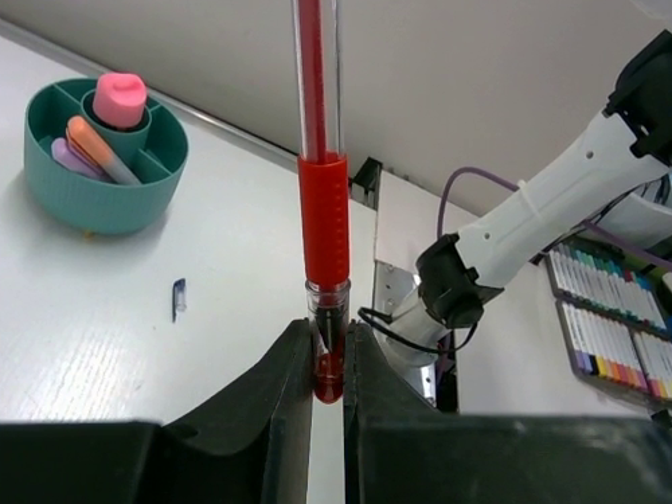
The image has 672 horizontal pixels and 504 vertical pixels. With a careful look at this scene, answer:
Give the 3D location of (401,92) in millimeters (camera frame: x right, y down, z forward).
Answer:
(95, -231, 768)

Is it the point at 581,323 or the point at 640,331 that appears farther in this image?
the point at 640,331

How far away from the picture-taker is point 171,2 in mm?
705

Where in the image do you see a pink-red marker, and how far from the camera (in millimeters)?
(121, 96), 475 millimeters

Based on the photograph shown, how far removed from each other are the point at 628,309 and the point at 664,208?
7.96 inches

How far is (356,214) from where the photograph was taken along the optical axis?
77.4 cm

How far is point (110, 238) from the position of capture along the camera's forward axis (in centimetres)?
56.1

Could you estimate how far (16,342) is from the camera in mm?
457

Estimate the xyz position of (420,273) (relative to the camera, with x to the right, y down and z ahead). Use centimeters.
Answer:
(9.3, 2.4, 57.8)

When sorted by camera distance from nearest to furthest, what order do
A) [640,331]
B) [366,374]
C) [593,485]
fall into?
[593,485], [366,374], [640,331]

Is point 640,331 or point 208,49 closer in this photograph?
point 208,49

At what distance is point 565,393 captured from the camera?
0.746m

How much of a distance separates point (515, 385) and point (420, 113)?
41.6cm

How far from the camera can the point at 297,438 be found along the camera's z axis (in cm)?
9.1

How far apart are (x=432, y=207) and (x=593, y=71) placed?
301 mm

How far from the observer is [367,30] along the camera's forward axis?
70.7cm

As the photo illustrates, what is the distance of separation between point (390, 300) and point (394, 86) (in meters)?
0.311

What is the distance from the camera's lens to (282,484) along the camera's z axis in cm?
7.1
